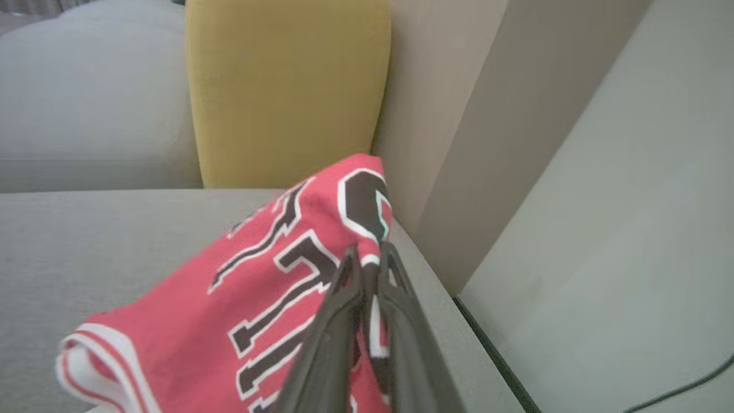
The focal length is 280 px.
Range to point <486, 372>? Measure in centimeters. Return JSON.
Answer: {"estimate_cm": 28.9}
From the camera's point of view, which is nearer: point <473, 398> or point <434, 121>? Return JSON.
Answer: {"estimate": "point <473, 398>"}
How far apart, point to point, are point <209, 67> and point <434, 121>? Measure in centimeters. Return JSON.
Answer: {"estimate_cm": 32.0}
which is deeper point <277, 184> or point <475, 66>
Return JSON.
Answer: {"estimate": "point <277, 184>"}
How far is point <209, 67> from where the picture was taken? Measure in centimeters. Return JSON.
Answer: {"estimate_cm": 38.0}
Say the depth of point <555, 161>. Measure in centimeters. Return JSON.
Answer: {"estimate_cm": 45.7}
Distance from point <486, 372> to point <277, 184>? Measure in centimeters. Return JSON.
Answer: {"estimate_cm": 43.4}
